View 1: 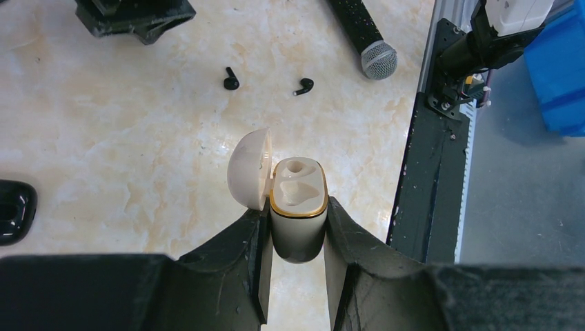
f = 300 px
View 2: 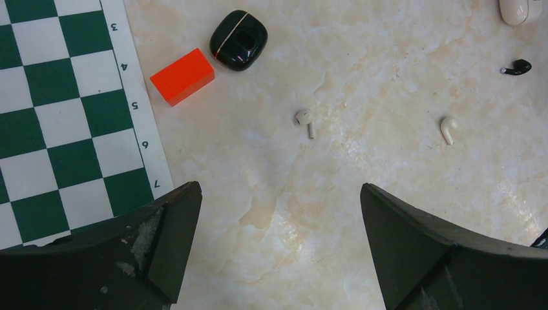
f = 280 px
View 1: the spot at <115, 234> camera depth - 28.0 centimetres
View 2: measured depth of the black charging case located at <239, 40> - 25.4 centimetres
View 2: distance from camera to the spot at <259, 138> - 27.8 centimetres
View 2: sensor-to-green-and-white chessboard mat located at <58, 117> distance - 24.5 centimetres
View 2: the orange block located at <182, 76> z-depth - 24.3 centimetres
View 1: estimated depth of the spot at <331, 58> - 43.1 centimetres
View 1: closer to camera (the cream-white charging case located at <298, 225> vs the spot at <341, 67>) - the cream-white charging case located at <298, 225>
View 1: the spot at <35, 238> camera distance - 25.6 centimetres
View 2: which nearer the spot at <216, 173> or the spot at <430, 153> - the spot at <216, 173>
